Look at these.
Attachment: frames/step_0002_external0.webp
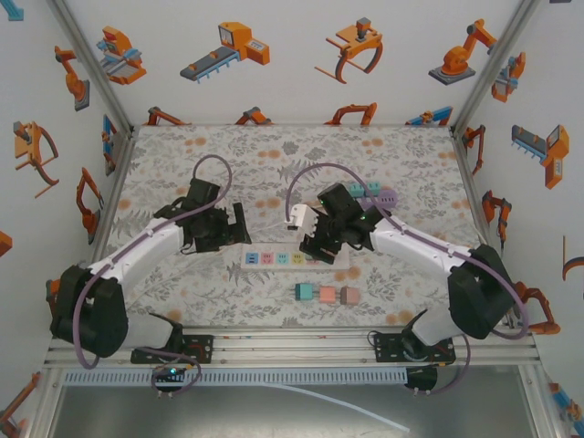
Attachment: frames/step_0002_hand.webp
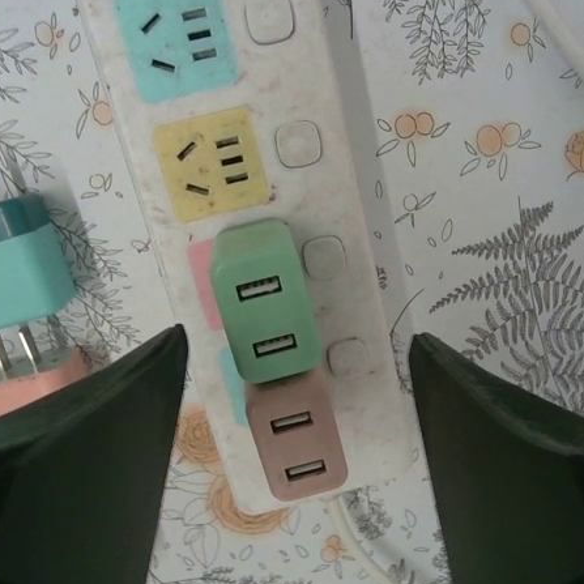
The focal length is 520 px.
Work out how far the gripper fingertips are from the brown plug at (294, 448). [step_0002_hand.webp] 3.4 cm
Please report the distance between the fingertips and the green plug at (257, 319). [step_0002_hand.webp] 1.3 cm
